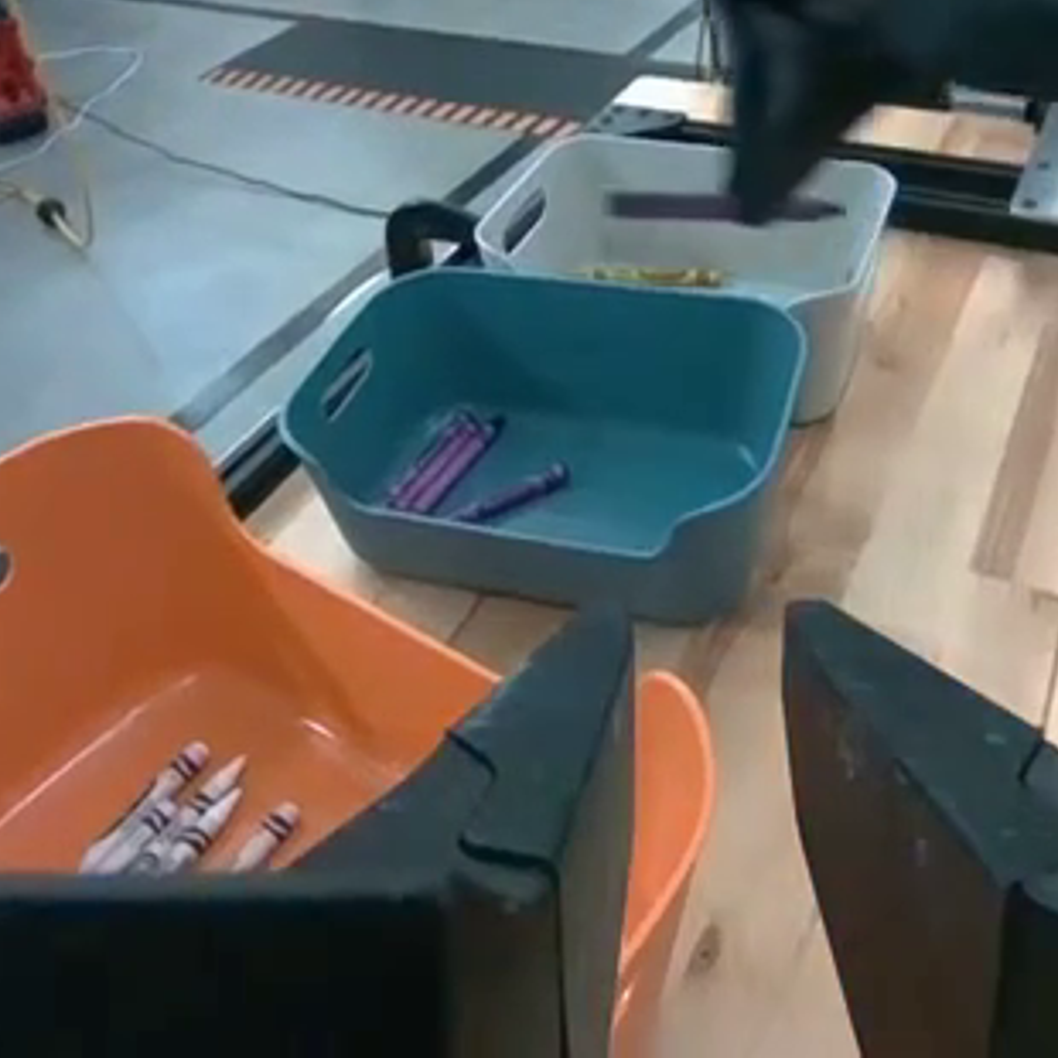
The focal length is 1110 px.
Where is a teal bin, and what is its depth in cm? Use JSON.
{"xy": [636, 377], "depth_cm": 53.1}
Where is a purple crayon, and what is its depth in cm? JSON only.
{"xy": [551, 479], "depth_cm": 51.8}
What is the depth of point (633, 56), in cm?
313.8
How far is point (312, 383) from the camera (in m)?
0.473
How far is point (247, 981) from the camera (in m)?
0.036
